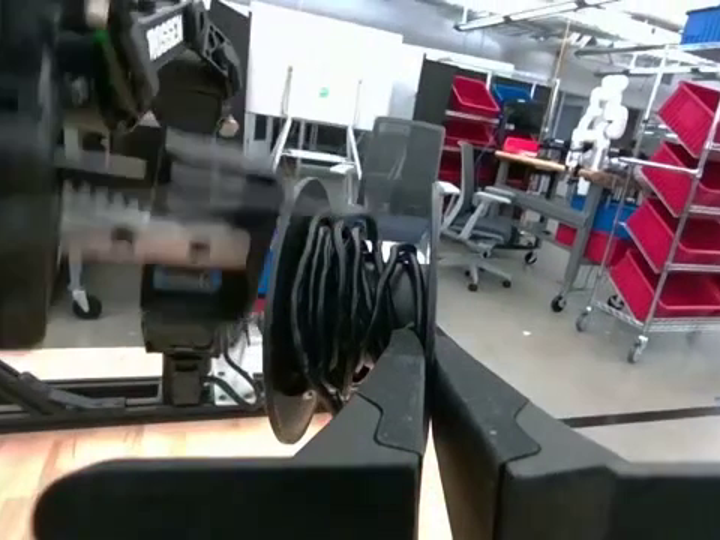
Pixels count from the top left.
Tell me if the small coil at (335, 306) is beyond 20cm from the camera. no
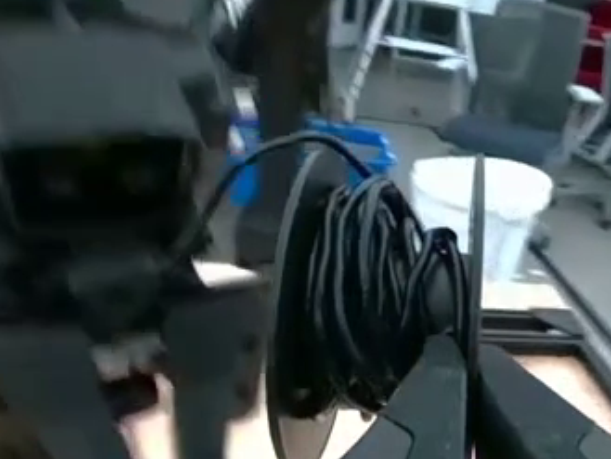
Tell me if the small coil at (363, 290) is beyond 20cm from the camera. no
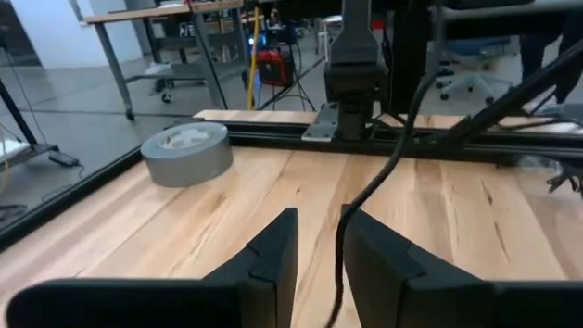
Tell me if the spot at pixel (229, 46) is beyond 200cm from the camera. yes
